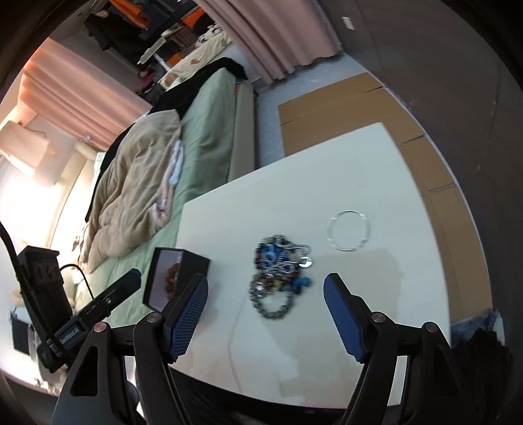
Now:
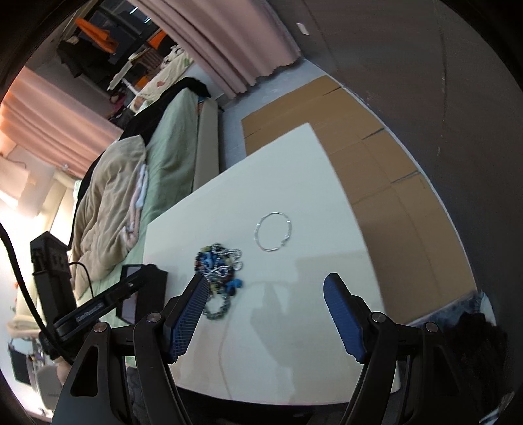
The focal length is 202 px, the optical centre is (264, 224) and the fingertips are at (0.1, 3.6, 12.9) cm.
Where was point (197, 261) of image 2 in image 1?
[258, 252]
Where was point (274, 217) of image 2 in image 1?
[350, 215]
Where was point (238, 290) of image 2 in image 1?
[304, 289]
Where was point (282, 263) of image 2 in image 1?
[359, 265]
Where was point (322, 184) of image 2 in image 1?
[400, 188]
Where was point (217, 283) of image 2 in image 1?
[282, 280]
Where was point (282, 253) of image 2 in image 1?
[359, 254]
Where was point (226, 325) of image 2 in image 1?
[286, 325]
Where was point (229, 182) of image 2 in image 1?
[289, 172]
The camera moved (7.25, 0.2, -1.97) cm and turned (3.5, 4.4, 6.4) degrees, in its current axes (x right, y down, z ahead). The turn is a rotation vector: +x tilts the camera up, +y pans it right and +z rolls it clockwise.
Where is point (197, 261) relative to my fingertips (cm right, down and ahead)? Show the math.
Match in image 1: (258, 252)
Lens distortion: small
Corrected for the turn = (258, 252) rotated by (-3.5, -4.4, -6.4) degrees = (246, 266)
Shift in x = 246 - 197 = 49 px
Pixels from centre = 246 - 264 = -18 px
Depth = (focal length * move right - pixels from centre * move ahead) / shift = (202 * 7.25 - (-18) * (-1.97)) / 49 = (1464.5 - 35.46) / 49 = 1429.04 / 49 = 29.2 cm
Right of the camera ~ -10.1 cm
Down from the camera ~ 5.5 cm
Offset = (right, down, depth) - fingertips = (-10.1, 5.5, 29.2) - (0.1, 3.6, 12.9) = (-10.2, 1.9, 16.3) cm
Would closing now pinch that exact spot? no
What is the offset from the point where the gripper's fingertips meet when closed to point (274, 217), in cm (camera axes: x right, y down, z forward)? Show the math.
Match in image 1: (350, 215)
Lens distortion: too large to triangulate
Estimated depth ~ 25.5 cm
Right of the camera = (x - centre x) * depth / focal length = (274 - 264) * 25.5 / 202 = 1.3 cm
Down from the camera = (y - centre y) * depth / focal length = (217 - 224) * 25.5 / 202 = -0.9 cm
Offset = (right, down, depth) - fingertips = (1.3, -0.9, 25.5) - (0.1, 3.6, 12.9) = (1.2, -4.5, 12.6) cm
Would closing now pinch that exact spot? no
